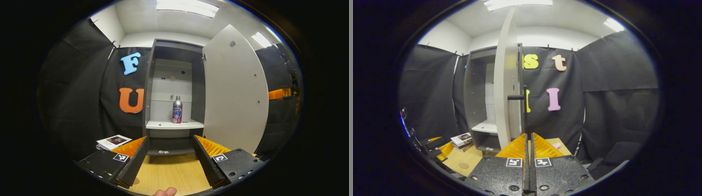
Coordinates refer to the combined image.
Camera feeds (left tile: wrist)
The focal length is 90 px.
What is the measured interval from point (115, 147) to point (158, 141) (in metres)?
0.329

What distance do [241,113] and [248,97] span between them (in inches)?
2.62

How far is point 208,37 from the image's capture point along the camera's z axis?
1.180 meters

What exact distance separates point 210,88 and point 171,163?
602mm

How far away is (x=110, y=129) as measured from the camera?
28.86 inches

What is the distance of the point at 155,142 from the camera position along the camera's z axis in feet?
1.805

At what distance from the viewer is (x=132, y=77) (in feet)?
2.955

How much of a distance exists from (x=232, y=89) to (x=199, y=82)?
330 mm

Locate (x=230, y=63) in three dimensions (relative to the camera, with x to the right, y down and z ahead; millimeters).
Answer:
(245, -173, 295)

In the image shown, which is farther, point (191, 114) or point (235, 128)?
point (191, 114)

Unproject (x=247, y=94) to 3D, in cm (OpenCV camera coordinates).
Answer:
(24.9, -1.7, 22.0)

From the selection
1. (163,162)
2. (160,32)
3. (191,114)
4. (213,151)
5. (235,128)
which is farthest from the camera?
(160,32)

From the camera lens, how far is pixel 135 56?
37.47 inches

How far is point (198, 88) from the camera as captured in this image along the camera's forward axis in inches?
24.53

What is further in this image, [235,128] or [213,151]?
[235,128]

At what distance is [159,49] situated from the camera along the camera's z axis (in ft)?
1.788

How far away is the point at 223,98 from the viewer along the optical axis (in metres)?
0.348
